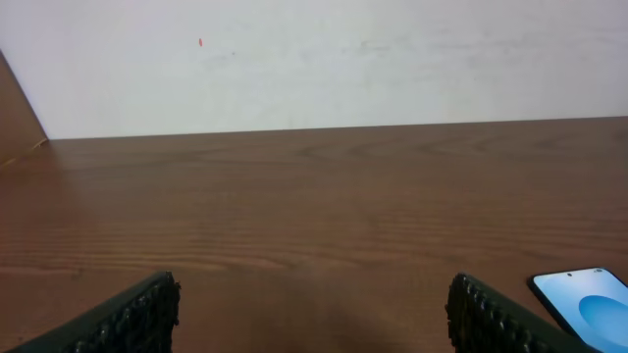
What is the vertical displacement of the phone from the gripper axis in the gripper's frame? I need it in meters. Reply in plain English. Jog 0.136 m down.
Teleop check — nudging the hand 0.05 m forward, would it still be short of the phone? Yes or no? Yes
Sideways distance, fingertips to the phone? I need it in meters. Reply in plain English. It's 0.228 m right.
